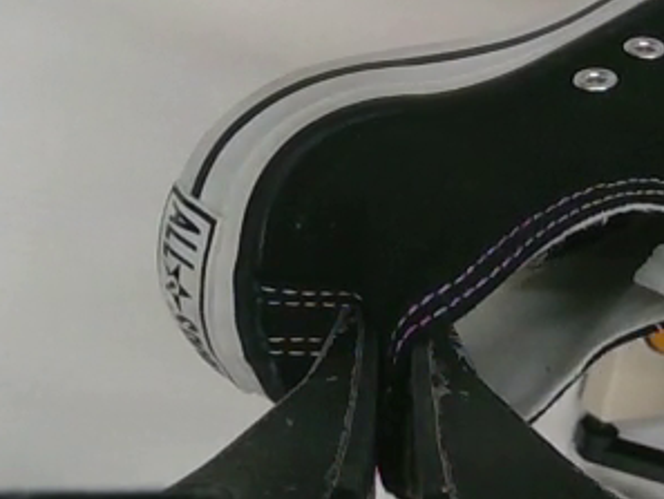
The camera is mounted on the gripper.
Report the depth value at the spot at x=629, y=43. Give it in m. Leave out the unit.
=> 0.178
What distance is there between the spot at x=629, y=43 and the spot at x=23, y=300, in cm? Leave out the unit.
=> 31.0
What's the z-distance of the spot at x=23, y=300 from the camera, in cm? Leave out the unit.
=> 40.6
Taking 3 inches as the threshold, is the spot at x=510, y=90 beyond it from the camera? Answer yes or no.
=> Yes
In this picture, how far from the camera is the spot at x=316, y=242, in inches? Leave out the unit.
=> 5.6
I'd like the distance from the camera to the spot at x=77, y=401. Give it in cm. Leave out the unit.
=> 43.4
